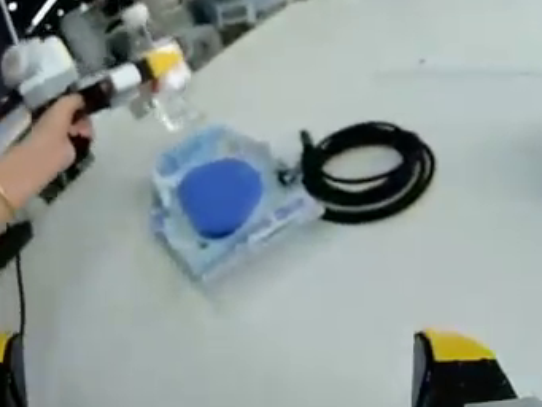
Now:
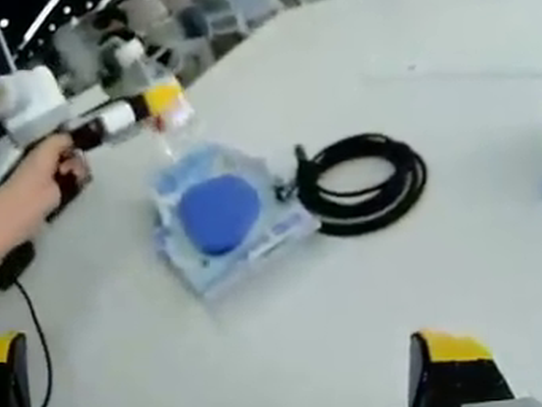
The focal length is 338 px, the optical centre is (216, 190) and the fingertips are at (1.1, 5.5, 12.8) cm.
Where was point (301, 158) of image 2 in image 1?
[306, 143]
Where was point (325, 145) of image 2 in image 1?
[331, 131]
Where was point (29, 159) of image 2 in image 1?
[43, 119]
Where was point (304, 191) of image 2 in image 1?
[308, 177]
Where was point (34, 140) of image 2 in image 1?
[45, 103]
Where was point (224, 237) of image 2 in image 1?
[225, 220]
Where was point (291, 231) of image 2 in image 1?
[293, 216]
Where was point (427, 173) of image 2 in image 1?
[435, 164]
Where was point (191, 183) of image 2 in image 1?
[193, 165]
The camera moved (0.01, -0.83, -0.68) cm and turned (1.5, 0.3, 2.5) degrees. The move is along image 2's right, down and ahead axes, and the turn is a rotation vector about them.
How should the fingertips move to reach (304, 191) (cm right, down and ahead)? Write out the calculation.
Same point in image 1: (308, 177)
Lens distortion: small
With the camera's turn undone = (308, 177) rotated by (-1.5, -0.3, -2.5) degrees = (306, 182)
Parallax in y = 182 - 191 = -9 px, too small to triangulate
Depth by eye ≈ 27.3 cm
Right of the camera ≈ 7.3 cm
Down from the camera ≈ 0.1 cm
Offset = (right, down, depth) - fingertips = (7.3, 0.1, 27.3) - (1.1, 5.5, 12.8) = (6.2, -5.4, 14.5) cm
Between the fingers? no
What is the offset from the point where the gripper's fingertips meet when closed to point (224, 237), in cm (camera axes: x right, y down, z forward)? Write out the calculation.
Same point in image 1: (225, 220)
Lens distortion: small
With the camera's turn undone = (225, 220) rotated by (-1.5, -0.3, -2.5) degrees = (225, 229)
Parallax in y = 229 - 237 = -8 px, too small to triangulate
Depth by eye ≈ 28.4 cm
Right of the camera = (x - centre x) × depth / focal length = (224 - 216) × 28.4 / 338 = 0.7 cm
Down from the camera = (y - centre y) × depth / focal length = (237 - 190) × 28.4 / 338 = 3.9 cm
Offset = (right, down, depth) - fingertips = (0.7, 3.9, 28.4) - (1.1, 5.5, 12.8) = (-0.4, -1.6, 15.6) cm
Between the fingers? no
